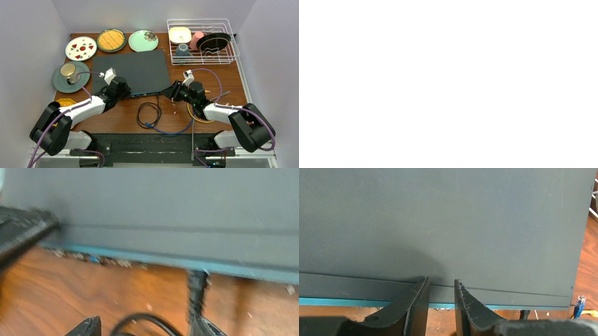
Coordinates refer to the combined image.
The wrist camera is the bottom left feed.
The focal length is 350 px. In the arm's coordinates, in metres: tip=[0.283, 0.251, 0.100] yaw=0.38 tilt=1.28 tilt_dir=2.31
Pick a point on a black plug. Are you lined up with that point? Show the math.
Black plug: at (197, 288)
Going straight down, the gripper lands at: (256, 334)
Gap right in the picture ≈ -0.015 m
Gap up in the picture ≈ 0.027 m
Picture right, in the arm's axes = (cos(yaw), sin(yaw)) = (cos(0.38), sin(0.38)) = (0.929, 0.371)
Picture up, in the arm's axes = (-sin(yaw), cos(yaw)) = (-0.371, 0.929)
Move = gap right * picture right + gap up * picture up = -0.015 * (0.929, 0.371) + 0.027 * (-0.371, 0.929) = (-0.024, 0.020) m
Target = tip + move = (0.283, 0.251) + (-0.024, 0.020) = (0.259, 0.271) m
Length of the move = sqrt((-0.024)^2 + 0.020^2) = 0.031 m
Lined up (within 0.02 m)? 0.031 >= 0.02, so no
